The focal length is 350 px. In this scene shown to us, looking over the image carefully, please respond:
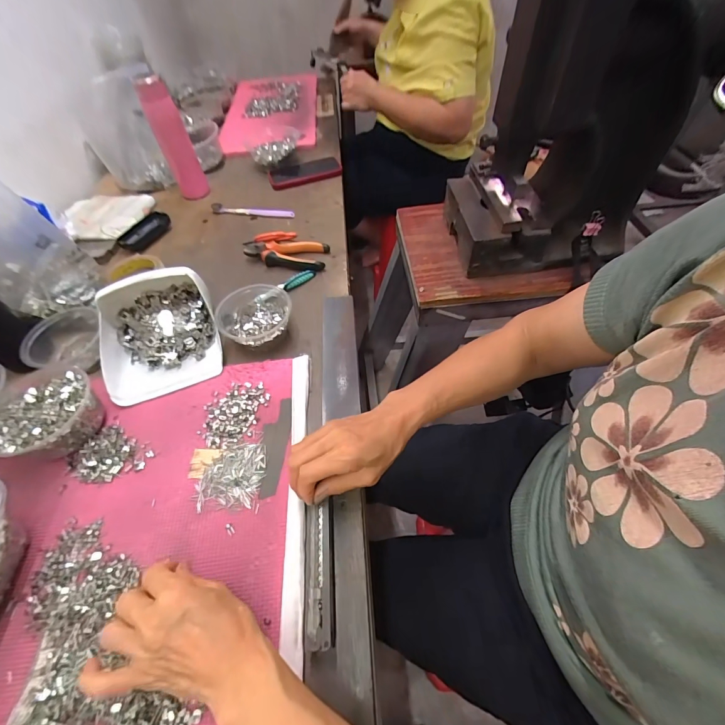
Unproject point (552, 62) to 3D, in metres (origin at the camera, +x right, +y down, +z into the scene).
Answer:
(0.229, -0.362, 0.422)

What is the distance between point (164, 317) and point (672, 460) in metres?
0.569

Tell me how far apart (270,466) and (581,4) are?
610 millimetres

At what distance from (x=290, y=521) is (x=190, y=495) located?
11.8cm

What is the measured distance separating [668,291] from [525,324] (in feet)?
0.565

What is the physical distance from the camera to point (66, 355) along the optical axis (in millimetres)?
524

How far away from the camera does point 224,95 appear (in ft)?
3.644

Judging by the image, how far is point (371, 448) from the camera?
0.332m

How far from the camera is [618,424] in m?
0.276

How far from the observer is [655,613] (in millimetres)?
222

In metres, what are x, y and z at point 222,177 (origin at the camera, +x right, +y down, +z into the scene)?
(-0.346, -0.456, 0.864)

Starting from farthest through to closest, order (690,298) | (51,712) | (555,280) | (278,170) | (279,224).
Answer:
(278,170) > (279,224) > (555,280) > (51,712) > (690,298)

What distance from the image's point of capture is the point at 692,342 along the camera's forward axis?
225mm

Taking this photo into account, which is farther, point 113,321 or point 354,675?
point 113,321

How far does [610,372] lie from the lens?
31.4 centimetres

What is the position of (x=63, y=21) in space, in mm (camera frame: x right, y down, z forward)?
(-715, -816, 838)

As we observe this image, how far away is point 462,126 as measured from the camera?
92.1 centimetres

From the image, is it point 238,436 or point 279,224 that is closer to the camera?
point 238,436

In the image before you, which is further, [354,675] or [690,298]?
[354,675]

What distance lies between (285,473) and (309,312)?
263 millimetres

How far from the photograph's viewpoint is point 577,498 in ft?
1.056

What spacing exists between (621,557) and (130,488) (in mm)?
475

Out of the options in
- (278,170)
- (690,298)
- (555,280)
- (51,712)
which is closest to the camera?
(690,298)
